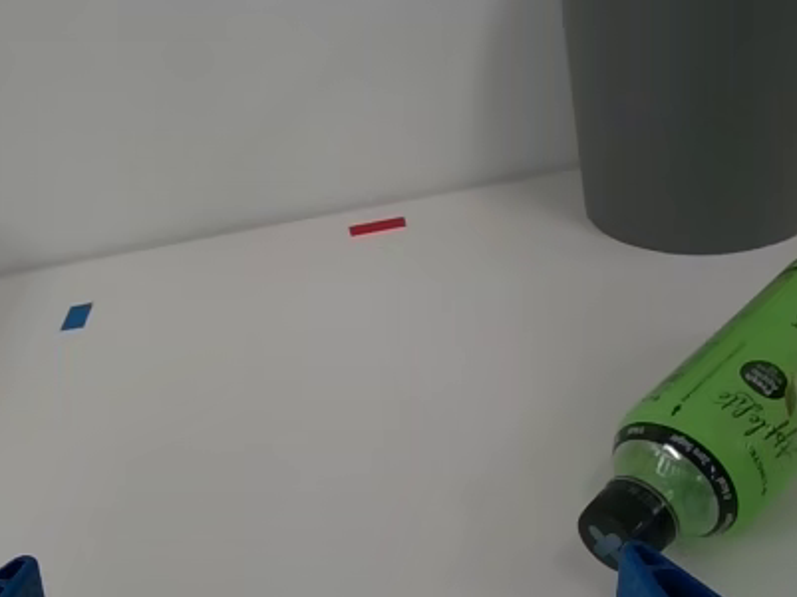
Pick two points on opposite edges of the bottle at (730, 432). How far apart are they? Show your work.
Actual size: about 6.1 cm
Endpoints: (675, 371), (781, 489)
Size in pixels = sqrt((781 - 675)^2 + (489 - 371)^2) = 159 px
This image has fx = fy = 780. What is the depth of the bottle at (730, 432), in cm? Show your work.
Distance = focal length * actual size / size in pixels = 780 * 6.1 / 159 = 29.9 cm
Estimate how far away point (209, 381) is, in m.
0.50
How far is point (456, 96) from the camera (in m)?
0.62
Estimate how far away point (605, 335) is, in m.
0.46
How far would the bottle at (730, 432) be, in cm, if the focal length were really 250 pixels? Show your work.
Distance = focal length * actual size / size in pixels = 250 * 6.1 / 159 = 9.6 cm
